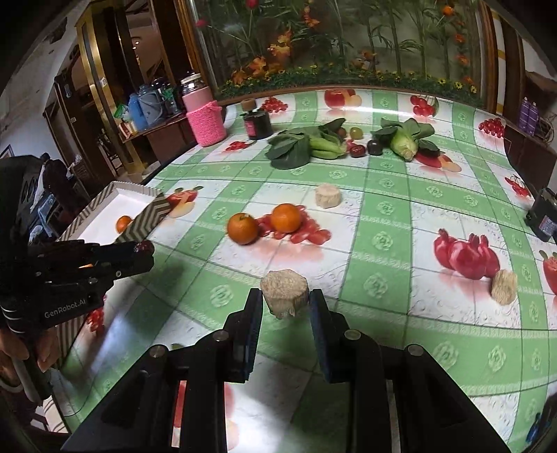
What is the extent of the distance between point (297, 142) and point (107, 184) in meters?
3.96

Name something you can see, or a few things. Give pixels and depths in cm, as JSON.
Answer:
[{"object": "tray", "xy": [115, 206], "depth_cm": 34.2}]

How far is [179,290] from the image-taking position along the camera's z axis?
194 mm

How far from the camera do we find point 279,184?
0.936ft

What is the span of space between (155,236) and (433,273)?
13.22 inches

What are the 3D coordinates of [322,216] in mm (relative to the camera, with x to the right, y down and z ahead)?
(42, -26, 228)

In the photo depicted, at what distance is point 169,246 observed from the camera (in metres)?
0.24

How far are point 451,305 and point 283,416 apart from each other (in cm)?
15.5

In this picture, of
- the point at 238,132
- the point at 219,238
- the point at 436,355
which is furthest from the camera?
the point at 238,132

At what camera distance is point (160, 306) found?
18.2cm

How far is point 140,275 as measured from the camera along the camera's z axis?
217 mm

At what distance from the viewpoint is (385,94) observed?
1.193 ft

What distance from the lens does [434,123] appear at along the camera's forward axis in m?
0.34

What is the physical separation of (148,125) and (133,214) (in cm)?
151.3

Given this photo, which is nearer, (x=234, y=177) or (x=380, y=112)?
(x=234, y=177)

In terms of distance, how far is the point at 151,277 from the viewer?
0.693 feet

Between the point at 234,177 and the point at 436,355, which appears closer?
the point at 436,355

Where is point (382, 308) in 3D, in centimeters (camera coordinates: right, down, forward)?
(7.6, 5.3, 14.9)
